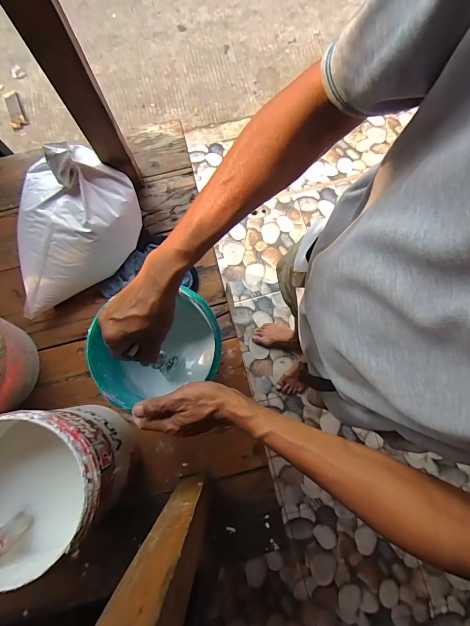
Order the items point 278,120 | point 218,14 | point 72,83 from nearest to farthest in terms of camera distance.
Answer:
1. point 278,120
2. point 72,83
3. point 218,14

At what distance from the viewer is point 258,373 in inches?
50.84

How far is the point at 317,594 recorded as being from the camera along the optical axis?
118.2 cm

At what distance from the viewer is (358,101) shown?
253 mm

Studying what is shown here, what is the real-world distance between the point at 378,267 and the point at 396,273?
1.8cm

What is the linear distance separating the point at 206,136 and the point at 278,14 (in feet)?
2.862

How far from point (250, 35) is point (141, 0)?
65.4 cm

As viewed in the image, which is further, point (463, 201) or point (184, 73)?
point (184, 73)

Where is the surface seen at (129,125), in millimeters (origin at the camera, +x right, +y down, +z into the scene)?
(-535, -955, 1653)

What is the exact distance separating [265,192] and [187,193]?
0.350 meters

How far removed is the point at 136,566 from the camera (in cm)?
27.6

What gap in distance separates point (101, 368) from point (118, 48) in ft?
6.770

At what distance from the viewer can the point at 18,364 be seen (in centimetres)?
49.5

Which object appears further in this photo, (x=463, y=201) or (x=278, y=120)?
(x=278, y=120)

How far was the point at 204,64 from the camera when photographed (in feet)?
5.653

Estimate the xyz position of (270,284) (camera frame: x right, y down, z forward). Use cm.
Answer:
(14.9, -12.0, 136.5)

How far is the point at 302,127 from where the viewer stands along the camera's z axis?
0.939ft

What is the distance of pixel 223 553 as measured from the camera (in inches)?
19.64

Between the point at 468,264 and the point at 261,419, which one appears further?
the point at 261,419

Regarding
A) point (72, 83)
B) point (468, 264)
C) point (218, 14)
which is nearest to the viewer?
point (468, 264)

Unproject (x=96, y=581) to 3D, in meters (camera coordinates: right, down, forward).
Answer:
(-0.215, 0.416, 0.504)

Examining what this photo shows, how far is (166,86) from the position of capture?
1707 millimetres

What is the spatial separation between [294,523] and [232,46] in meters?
2.279
